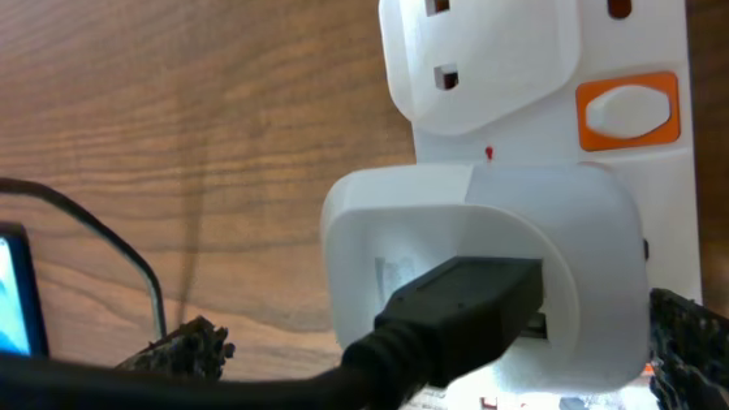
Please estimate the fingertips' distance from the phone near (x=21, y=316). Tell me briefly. Roughly 12.8 inches.
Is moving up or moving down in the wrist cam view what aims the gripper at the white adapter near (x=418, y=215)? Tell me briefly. Up, in the image.
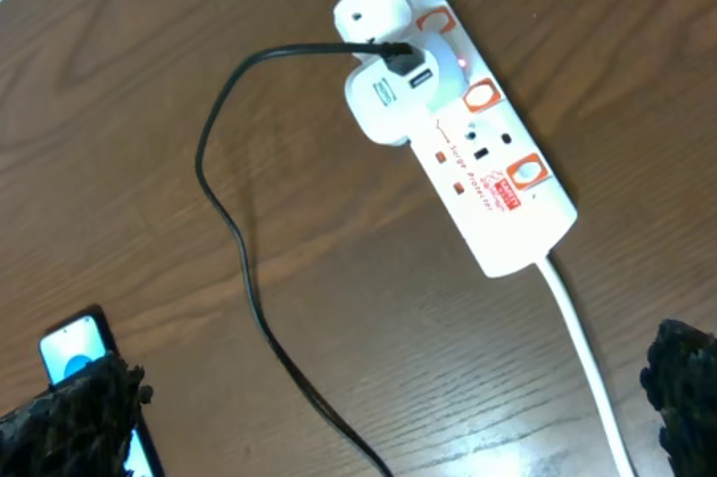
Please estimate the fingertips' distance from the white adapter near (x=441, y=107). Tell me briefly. Roughly 8.8 inches.
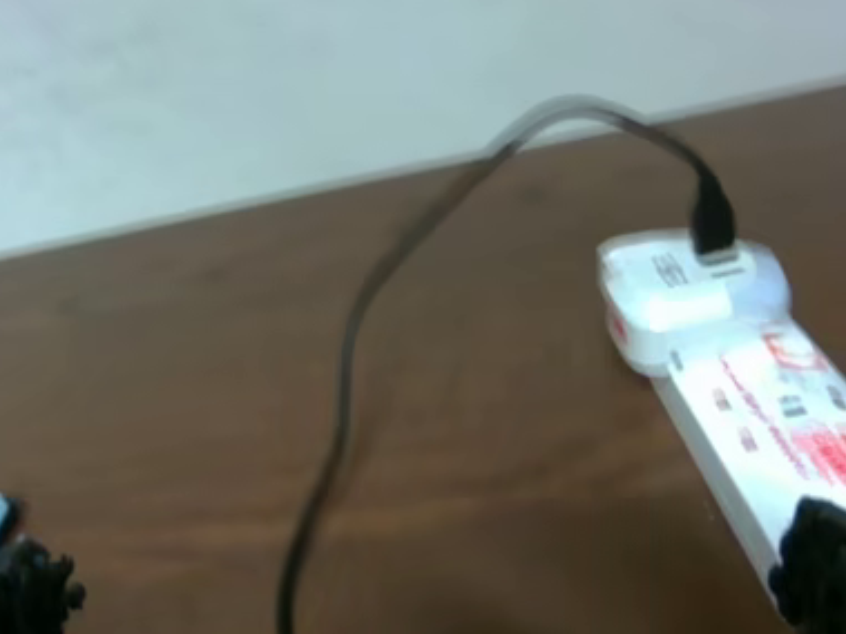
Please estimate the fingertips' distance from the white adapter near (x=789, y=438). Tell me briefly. Roughly 8.6 inches.
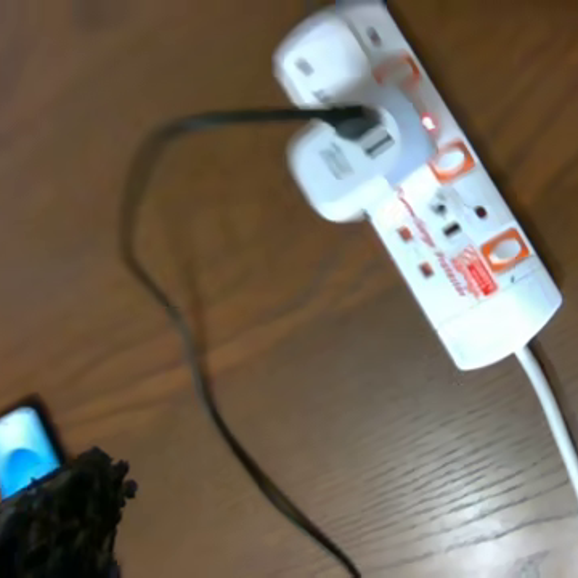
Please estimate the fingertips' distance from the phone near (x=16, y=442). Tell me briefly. Roughly 16.5 inches.
